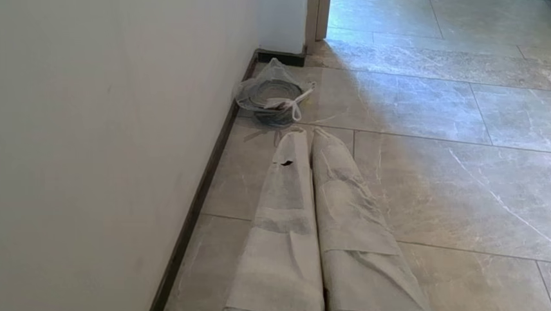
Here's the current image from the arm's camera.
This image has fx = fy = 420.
[request] Tell which is farther away: the point at (513, 90) or the point at (23, 281).
[reply] The point at (513, 90)
[request] Give me the range from the camera to the point at (31, 73).
[reply] 38.6cm
[request] Say the depth of the point at (73, 8).
[reply] 43.9cm
[request] Distance to the point at (536, 180) exceeds distance to the point at (42, 278) by how much?
[reply] 69.9cm
[request] The point at (8, 297): less than 28cm from camera? Yes or no?
[reply] No
[request] How far is the point at (23, 281) located from the point at (8, 297)?
[reply] 2.1cm
